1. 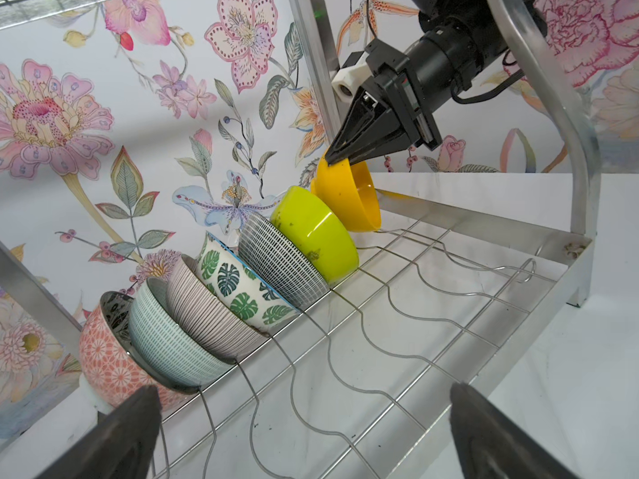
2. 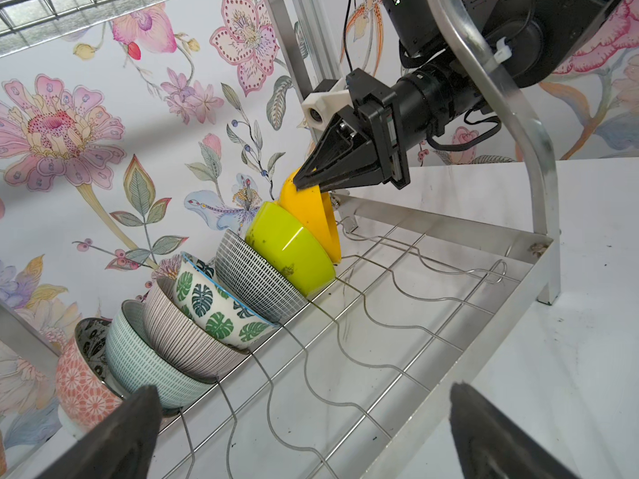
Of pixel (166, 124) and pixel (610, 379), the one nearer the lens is pixel (610, 379).
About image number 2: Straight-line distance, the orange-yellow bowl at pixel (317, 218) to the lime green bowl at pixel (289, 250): 42 millimeters.
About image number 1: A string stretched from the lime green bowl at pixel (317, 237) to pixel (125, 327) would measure 183 millimeters.
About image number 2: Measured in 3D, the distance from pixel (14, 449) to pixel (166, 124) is 463 millimeters.
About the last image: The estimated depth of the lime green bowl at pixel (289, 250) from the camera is 298 millimeters.
